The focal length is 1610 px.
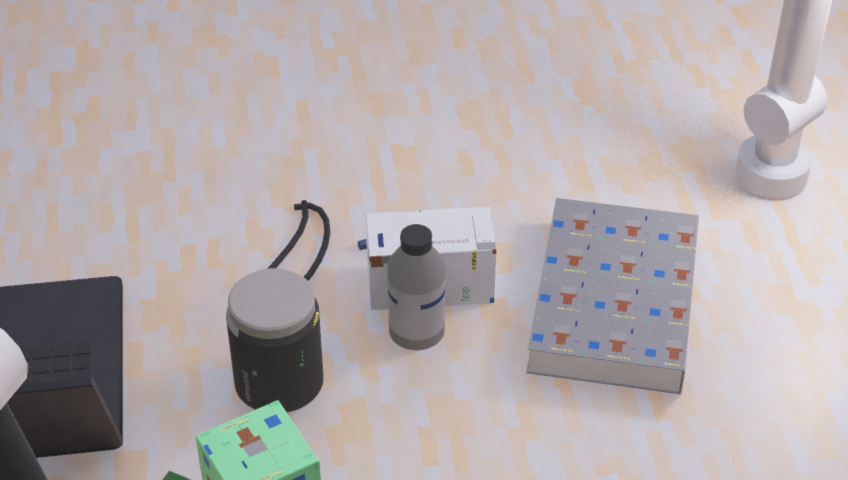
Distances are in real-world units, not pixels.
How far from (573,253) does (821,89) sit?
1.047 ft

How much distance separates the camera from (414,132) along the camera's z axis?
1812 mm

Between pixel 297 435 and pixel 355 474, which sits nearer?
pixel 297 435

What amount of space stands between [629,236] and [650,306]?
0.327 ft

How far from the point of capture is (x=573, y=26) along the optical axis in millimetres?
1956

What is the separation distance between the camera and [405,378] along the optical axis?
154.6 centimetres

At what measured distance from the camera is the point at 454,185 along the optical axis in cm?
174.7

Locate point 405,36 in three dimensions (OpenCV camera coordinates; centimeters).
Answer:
(-2.2, -24.6, 194.2)

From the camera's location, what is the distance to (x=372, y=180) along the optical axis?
5.752ft

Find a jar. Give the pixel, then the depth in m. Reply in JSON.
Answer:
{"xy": [275, 339], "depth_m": 1.443}

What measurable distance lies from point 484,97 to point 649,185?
0.232 meters

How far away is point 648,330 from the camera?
154.4cm

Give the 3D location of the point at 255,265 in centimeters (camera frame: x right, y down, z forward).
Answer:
(-17.4, 2.6, 165.8)

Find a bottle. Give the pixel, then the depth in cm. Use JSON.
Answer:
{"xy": [416, 290], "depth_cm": 151.4}

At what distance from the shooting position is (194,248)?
1.676m

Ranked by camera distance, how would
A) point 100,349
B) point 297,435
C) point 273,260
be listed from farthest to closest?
1. point 273,260
2. point 100,349
3. point 297,435

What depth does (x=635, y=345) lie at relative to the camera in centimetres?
153.0

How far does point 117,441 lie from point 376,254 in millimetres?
304

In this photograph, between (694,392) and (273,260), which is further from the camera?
(273,260)
